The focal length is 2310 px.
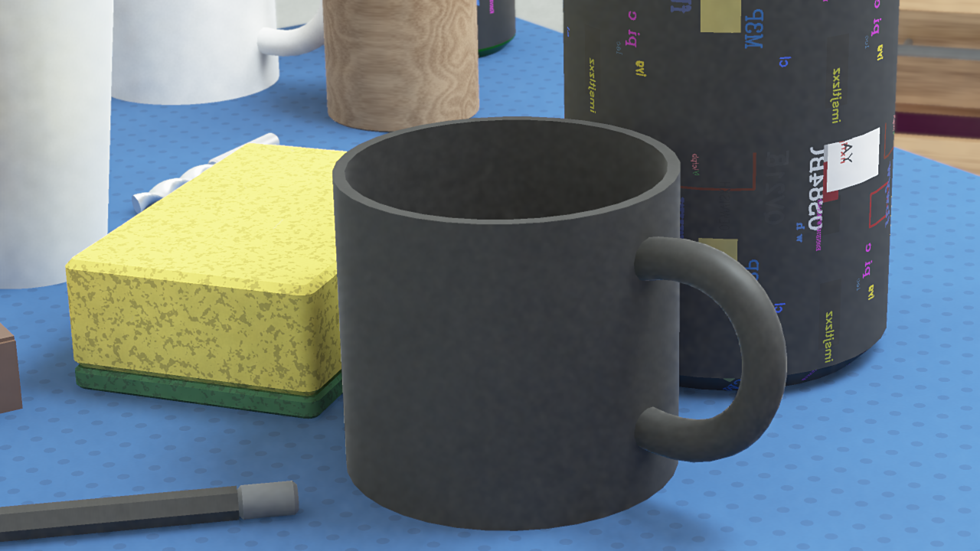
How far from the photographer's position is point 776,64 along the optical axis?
1.873ft

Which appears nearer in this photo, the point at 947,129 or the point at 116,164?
the point at 116,164

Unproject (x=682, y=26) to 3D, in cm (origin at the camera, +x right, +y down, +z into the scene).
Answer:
(4.7, -6.1, 57.0)

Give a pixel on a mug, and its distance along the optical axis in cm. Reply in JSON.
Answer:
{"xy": [528, 323], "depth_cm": 51.7}

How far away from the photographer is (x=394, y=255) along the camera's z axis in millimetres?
520

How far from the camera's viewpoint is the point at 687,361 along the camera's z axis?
1.971ft

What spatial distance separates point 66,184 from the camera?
683mm

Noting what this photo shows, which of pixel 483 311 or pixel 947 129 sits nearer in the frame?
pixel 483 311

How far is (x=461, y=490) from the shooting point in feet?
1.75

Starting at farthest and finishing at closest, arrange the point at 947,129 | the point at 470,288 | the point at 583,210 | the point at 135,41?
the point at 947,129, the point at 135,41, the point at 583,210, the point at 470,288

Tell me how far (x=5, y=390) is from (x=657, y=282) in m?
0.18

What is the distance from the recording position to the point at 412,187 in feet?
1.90

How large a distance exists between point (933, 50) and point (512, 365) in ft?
5.67

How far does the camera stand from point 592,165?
579mm

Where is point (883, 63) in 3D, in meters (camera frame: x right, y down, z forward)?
(0.101, -0.054, 0.591)

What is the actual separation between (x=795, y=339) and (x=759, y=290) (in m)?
0.09

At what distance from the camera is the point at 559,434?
528 mm

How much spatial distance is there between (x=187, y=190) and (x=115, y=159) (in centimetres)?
15.7
